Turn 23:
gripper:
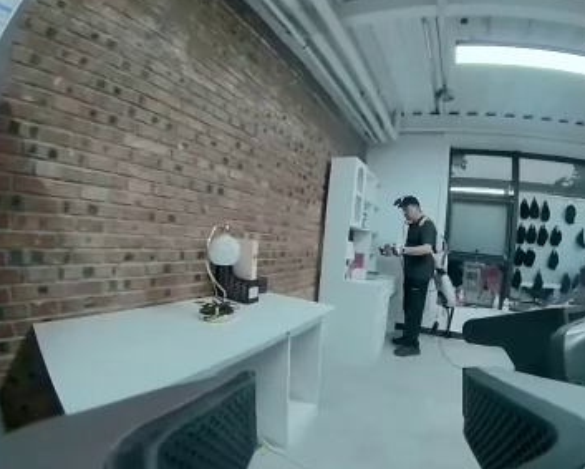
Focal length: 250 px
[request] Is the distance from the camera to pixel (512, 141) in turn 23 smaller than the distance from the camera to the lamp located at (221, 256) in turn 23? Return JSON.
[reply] {"answer": false}
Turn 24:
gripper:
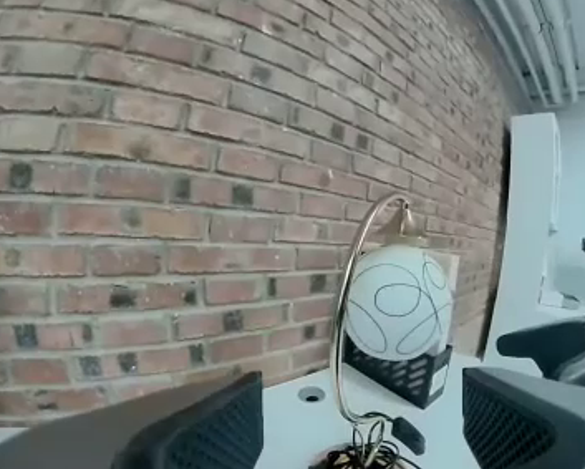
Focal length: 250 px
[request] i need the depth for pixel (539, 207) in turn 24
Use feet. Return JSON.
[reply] {"answer_ft": 3.0}
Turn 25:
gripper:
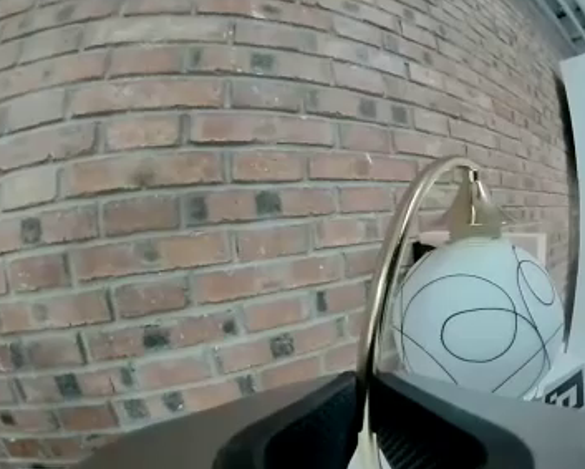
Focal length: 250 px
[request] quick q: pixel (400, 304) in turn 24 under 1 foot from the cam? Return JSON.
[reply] {"answer": true}
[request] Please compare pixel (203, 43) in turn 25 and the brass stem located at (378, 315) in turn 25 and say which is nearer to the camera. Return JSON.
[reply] {"answer": "brass stem located at (378, 315) in turn 25"}
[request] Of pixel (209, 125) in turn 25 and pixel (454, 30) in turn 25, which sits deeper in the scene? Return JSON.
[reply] {"answer": "pixel (454, 30) in turn 25"}
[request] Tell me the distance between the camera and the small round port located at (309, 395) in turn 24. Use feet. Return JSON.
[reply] {"answer_ft": 1.6}
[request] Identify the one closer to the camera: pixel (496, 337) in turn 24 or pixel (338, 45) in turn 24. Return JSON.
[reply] {"answer": "pixel (338, 45) in turn 24"}
